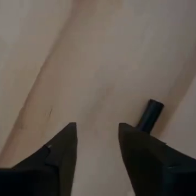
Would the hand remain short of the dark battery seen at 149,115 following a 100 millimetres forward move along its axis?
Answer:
No
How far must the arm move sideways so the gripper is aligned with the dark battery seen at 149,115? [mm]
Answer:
right by 55
